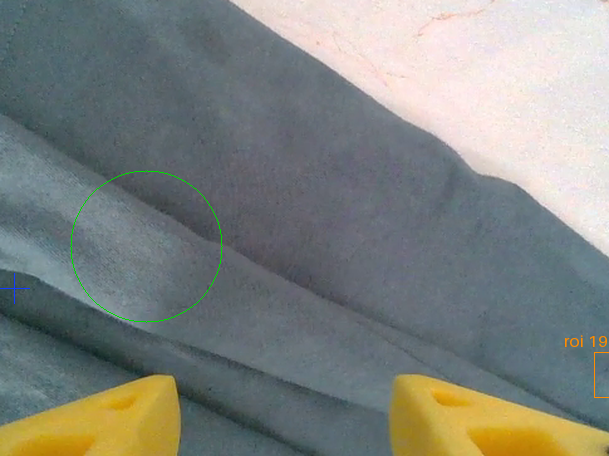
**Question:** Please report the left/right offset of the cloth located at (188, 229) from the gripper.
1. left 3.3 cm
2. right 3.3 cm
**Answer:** 1

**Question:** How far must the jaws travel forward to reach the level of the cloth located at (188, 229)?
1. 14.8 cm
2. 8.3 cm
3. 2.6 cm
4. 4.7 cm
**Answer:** 2

